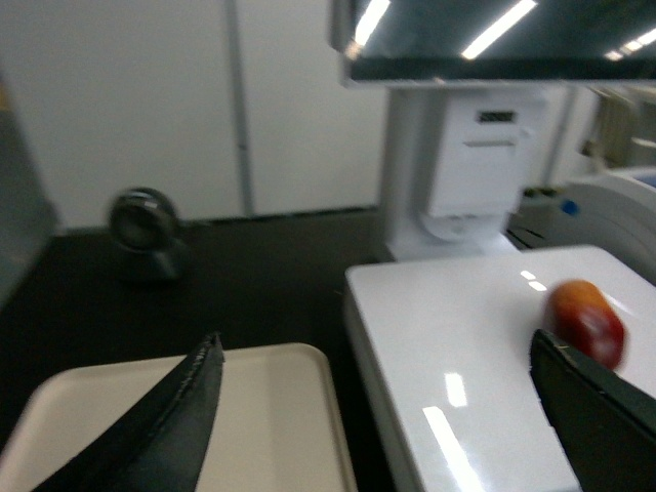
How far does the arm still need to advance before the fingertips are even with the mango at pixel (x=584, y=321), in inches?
Approximately 7.7 inches.

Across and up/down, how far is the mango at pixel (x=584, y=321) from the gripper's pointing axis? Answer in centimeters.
Right by 20.3 centimeters, down by 15.7 centimeters.

